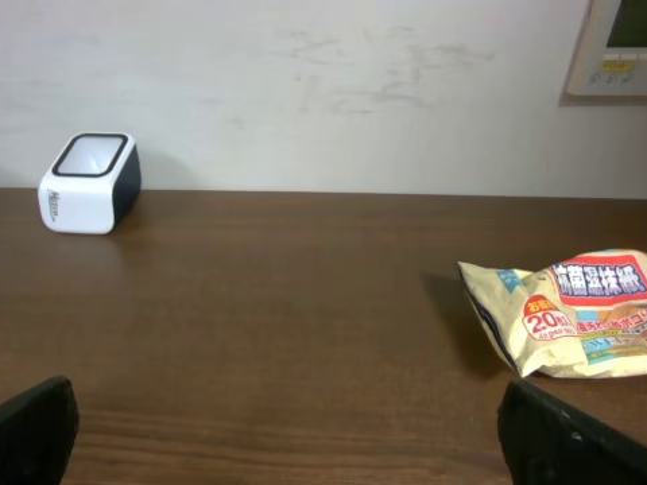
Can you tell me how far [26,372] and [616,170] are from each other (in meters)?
0.739

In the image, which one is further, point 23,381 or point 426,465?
point 23,381

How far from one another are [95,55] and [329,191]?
0.358 meters

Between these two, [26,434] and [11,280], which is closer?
[26,434]

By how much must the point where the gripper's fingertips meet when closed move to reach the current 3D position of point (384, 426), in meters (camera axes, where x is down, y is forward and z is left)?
(0.088, 0.201, -0.049)

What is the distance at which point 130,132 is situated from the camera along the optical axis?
0.581 metres

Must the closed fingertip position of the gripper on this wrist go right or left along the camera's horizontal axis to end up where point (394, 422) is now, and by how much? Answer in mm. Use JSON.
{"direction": "right", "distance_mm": 55}

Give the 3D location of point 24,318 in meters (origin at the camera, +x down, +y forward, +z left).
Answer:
(0.068, 0.365, 0.265)

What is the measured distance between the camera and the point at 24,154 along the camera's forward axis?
1.933 feet

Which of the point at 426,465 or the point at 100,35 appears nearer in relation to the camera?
the point at 426,465

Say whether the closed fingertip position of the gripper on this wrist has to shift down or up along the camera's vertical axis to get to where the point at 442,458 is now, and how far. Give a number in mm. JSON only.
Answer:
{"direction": "down", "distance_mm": 99}

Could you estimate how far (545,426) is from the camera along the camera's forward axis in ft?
0.269

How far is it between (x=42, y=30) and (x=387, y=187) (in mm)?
496

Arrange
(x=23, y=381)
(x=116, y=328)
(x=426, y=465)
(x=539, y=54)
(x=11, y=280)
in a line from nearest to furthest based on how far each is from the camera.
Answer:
(x=426, y=465), (x=23, y=381), (x=116, y=328), (x=11, y=280), (x=539, y=54)

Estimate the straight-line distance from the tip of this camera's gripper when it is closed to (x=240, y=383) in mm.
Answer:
240

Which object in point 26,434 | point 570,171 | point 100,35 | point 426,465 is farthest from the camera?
point 570,171

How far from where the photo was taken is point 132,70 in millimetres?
543

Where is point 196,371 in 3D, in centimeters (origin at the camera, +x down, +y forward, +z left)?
(9.8, 32.6, 9.7)

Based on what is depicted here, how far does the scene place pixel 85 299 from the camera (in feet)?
1.289

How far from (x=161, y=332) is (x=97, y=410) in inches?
3.31

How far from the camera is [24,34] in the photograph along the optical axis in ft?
1.689

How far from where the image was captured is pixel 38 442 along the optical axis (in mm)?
77

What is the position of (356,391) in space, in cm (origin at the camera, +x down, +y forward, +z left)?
(10.8, 31.9, -2.3)

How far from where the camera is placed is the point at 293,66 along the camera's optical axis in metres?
0.551

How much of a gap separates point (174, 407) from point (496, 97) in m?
0.529

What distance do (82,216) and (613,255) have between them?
533mm

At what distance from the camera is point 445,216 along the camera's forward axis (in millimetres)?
584
